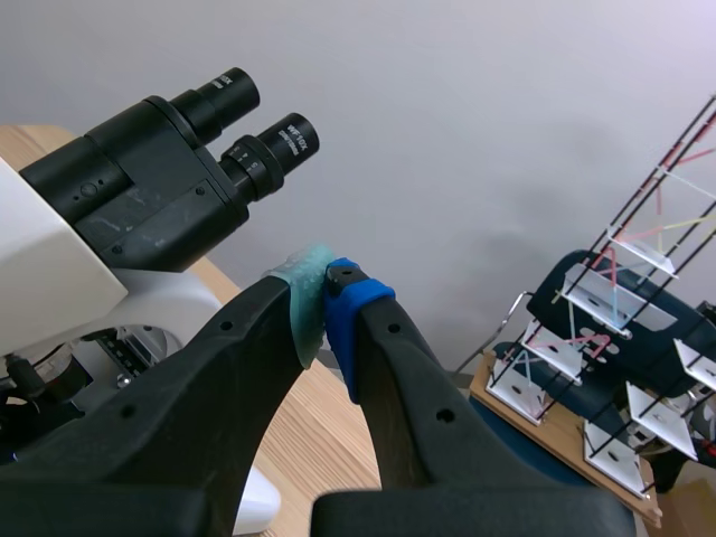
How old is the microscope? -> The photo can't show how old the microscope is.
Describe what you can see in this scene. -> A black and white microscope stands on a light wood-grain surface at the left, with a plain grey wall behind it. Two dark gripper fingers with teal and blue tips meet in the middle of the view. At the right is a structure of thin black rods, white plates and colourful strips on a wooden base, with a dark chair behind it.
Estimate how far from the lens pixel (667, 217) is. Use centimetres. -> 118.2
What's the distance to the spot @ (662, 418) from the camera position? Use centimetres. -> 101.6
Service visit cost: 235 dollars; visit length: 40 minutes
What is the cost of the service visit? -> 235 dollars
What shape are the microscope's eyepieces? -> They are cylindrical, like short tubes.
